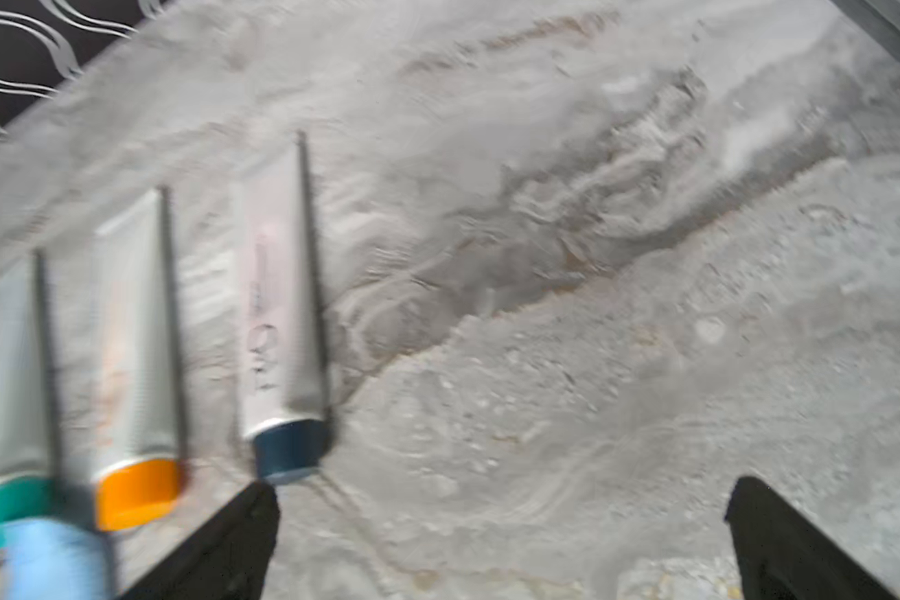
the tube at pixel x=139, y=471 est. width (centimetres) = 4
the tube at pixel x=139, y=471 end-to-end length (centimetres) = 18
the tube at pixel x=139, y=471 distance to camera (centimetres) = 21
3D dist the blue cloth at pixel x=56, y=598 to the tube at pixel x=139, y=471 (centimetres) = 9
